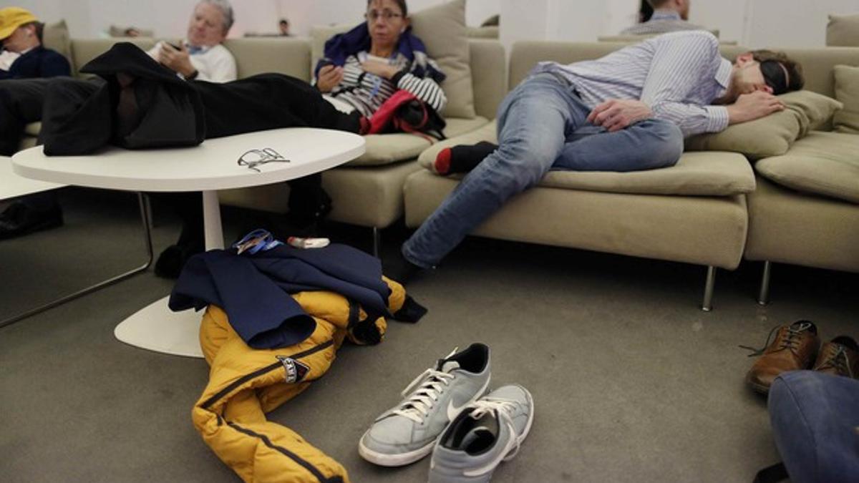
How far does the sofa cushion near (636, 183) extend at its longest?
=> 2.7 feet.
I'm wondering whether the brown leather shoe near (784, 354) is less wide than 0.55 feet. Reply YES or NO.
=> YES.
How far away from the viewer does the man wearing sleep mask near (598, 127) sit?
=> 7.5 feet.
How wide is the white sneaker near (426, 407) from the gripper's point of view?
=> 0.3 feet.
